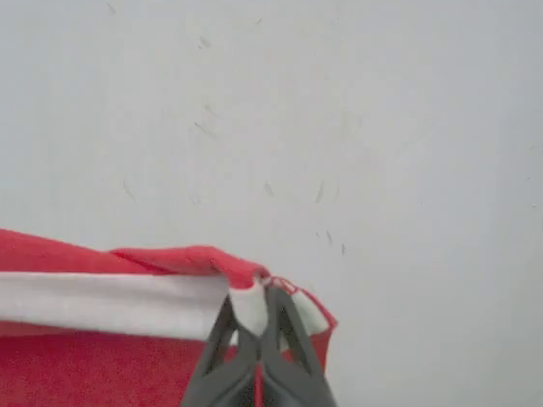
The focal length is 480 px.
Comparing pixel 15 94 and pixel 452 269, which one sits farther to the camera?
pixel 15 94

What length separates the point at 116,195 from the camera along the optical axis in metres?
0.629

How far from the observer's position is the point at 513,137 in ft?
1.503

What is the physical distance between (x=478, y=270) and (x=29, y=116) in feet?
1.940

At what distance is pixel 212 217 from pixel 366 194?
0.632ft

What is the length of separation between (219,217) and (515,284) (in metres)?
0.341

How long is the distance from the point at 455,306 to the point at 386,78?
0.258m

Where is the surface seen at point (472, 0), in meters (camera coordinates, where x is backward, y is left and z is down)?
(-0.442, -0.180, -0.182)

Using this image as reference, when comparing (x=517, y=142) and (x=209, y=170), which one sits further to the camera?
(x=209, y=170)

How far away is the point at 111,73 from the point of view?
1.899 feet

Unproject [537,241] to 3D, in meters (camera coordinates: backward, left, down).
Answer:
(-0.477, -0.266, 0.039)

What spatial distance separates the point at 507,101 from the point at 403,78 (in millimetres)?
98

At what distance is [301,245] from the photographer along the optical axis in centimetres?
56.4

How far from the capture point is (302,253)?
1.855 ft

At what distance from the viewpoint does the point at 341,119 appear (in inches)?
19.95

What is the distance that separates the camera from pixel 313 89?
1.666 ft

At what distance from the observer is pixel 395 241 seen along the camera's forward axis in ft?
1.723

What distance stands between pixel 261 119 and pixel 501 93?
0.240 meters

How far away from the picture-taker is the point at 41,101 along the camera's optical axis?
24.54 inches

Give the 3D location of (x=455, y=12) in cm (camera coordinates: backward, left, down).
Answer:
(-44.8, -16.8, -17.3)
